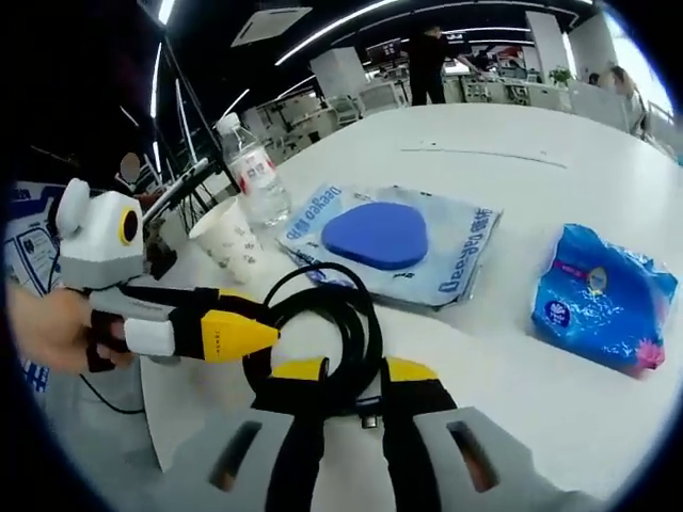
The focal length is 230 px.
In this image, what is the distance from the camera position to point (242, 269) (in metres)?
0.224

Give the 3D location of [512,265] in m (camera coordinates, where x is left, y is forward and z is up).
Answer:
(-0.118, 0.134, -0.004)

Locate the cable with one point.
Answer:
(331, 315)

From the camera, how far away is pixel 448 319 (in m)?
0.127

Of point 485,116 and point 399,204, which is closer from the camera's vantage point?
point 399,204

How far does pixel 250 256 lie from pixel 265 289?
41mm

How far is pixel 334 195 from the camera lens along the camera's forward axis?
0.270m

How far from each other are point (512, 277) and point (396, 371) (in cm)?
10.7

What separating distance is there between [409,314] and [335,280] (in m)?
0.067

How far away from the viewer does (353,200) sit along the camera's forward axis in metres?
0.253

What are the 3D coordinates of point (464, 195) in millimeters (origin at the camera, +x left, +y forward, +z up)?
(-122, 212, 68)

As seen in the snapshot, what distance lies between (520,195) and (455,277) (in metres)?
0.145

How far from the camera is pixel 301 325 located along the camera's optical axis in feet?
0.543

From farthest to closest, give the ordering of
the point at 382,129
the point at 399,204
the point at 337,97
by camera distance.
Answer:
the point at 337,97, the point at 382,129, the point at 399,204

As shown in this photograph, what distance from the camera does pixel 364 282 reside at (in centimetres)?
16.8

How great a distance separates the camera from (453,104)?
2.187ft

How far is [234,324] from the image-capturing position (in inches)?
4.45

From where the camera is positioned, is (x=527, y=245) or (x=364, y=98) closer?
(x=527, y=245)
